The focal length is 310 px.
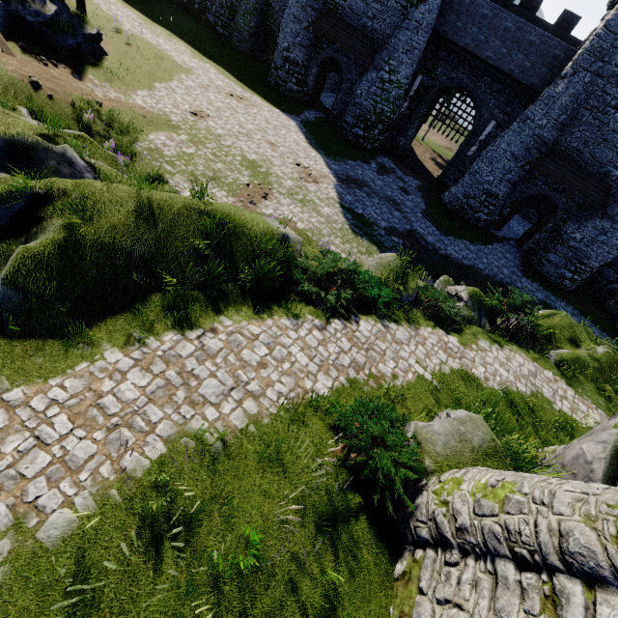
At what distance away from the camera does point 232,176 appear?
16.3 meters

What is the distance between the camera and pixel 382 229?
18500 millimetres

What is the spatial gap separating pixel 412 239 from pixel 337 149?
10474 millimetres

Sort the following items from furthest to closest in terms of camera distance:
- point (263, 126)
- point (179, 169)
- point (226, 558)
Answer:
point (263, 126) → point (179, 169) → point (226, 558)

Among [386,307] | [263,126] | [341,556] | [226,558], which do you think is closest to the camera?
[226,558]

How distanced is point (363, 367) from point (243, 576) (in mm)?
5098

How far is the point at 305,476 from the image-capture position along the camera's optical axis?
5711mm

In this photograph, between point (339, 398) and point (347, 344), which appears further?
point (347, 344)

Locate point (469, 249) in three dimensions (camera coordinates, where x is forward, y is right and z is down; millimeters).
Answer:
(21859, 11374, -4201)

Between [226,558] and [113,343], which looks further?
[113,343]

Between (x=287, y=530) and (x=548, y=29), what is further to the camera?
(x=548, y=29)

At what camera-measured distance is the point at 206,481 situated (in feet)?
16.8

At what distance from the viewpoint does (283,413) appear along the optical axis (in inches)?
248

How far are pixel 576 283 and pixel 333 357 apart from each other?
1002 inches

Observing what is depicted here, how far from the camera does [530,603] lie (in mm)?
3762

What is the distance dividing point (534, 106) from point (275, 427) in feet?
86.6

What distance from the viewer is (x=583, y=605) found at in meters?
3.39

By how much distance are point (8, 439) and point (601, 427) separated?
10.6 meters

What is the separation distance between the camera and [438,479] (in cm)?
600

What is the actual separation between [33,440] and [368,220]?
1742 centimetres

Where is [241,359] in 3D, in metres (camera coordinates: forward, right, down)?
(6.70, -1.46, 1.10)

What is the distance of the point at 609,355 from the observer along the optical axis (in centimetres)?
1368

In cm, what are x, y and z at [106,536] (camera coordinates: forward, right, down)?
(431, -282, 317)
